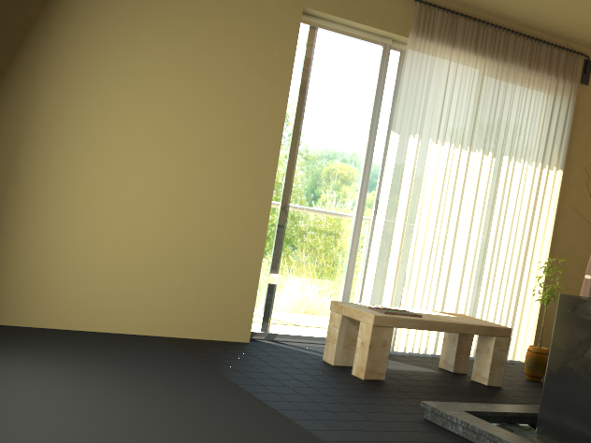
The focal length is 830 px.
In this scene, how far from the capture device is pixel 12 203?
485cm

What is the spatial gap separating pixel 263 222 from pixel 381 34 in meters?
1.67

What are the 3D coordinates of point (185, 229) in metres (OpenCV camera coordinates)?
(-0.71, 0.05, 5.37)

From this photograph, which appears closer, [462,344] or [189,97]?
[189,97]

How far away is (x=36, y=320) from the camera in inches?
196

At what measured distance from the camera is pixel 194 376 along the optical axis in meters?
4.35

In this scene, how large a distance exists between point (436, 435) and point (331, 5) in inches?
123

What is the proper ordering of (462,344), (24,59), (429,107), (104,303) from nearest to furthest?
(24,59), (104,303), (462,344), (429,107)

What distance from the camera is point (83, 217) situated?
506 cm

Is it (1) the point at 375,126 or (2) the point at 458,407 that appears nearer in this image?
(2) the point at 458,407

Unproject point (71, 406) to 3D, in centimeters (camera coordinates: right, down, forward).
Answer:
(-93, 76, 341)

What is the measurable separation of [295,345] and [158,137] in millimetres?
1764

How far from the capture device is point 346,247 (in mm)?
6161

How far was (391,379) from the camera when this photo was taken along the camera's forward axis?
16.8 ft

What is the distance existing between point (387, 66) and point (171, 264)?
7.28 feet

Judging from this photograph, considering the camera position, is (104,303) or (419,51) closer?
(104,303)

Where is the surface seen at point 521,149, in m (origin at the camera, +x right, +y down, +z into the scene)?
(1.79, -0.57, 6.59)

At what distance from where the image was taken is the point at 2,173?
15.8 ft

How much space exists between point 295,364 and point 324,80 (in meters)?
2.08

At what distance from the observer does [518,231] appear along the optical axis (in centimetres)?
665

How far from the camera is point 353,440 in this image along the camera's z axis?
11.7ft

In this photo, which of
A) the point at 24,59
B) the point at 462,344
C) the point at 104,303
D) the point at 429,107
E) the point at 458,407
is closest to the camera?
the point at 458,407

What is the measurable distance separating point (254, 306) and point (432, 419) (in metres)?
1.82
